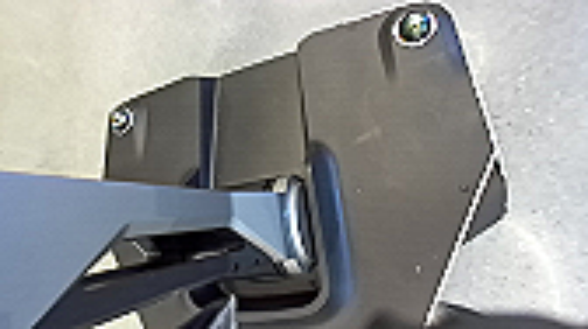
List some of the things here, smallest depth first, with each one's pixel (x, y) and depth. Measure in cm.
black plastic panel: [407, 138]; 41.0 cm
black plastic panel: [260, 131]; 53.6 cm
black plastic panel: [162, 145]; 57.0 cm

